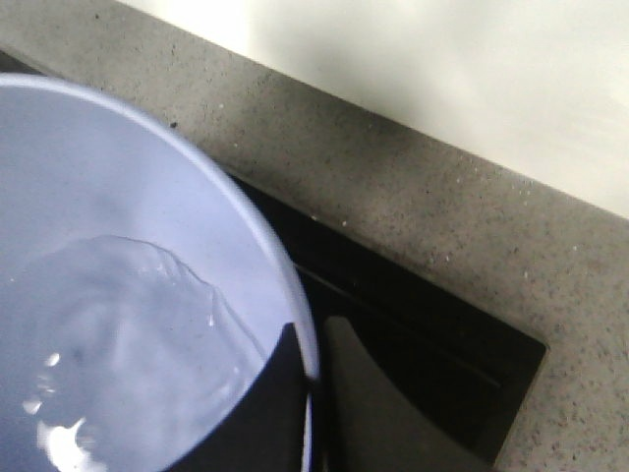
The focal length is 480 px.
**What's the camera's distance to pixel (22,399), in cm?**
It's roughly 15.4 centimetres from the lens.

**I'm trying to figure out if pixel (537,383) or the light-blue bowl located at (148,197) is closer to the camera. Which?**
The light-blue bowl located at (148,197).

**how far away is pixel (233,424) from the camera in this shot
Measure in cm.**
Looks like 7.2 centimetres.

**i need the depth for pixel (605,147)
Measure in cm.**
I'd estimate 30.3 centimetres.

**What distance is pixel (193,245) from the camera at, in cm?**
Pixel (193,245) sits about 15.2 centimetres away.

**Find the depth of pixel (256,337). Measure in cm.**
14.6 centimetres.

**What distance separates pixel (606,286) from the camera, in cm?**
32.3 centimetres from the camera.

